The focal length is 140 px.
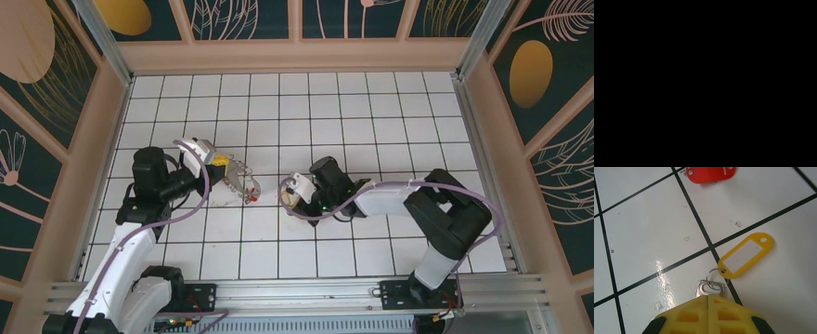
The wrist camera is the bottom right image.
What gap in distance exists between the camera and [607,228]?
15.2cm

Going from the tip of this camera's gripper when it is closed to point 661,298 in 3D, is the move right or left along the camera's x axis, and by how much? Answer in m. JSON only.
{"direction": "left", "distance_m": 0.040}

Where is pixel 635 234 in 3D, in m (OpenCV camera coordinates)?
(-0.073, -0.018, 0.142)

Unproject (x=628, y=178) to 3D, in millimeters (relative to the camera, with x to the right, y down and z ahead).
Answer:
(-94, -89, 166)

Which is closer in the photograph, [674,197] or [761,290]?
[761,290]

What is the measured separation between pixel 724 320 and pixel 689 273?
5.4cm

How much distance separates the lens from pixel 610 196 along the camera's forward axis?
16.5 cm

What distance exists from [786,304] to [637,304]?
12.1cm

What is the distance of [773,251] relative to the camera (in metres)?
0.11

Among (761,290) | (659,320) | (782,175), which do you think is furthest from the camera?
(782,175)

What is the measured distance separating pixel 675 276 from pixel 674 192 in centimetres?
8.9

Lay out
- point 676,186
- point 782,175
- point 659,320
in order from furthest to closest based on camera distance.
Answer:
point 676,186
point 782,175
point 659,320

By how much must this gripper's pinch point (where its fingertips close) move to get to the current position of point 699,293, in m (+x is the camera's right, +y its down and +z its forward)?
(-0.007, 0.000, 0.019)

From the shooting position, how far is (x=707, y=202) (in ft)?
0.44

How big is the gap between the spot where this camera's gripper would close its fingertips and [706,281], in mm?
23

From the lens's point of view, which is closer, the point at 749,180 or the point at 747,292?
the point at 747,292

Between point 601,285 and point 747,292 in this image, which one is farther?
point 601,285

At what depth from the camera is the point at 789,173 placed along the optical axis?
0.12 meters

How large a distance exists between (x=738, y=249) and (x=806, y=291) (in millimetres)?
57

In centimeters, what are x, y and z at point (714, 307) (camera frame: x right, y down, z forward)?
(0.5, 2.9, 7.2)

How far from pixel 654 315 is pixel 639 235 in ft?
0.26

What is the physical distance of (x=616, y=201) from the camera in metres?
0.16

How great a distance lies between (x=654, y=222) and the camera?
14.1cm

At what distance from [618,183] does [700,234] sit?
0.425 feet

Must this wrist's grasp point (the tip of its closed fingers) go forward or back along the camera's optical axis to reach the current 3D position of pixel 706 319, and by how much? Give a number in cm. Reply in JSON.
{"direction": "back", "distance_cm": 3.1}

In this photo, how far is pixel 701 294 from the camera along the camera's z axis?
11.2cm

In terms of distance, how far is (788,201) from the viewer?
117mm
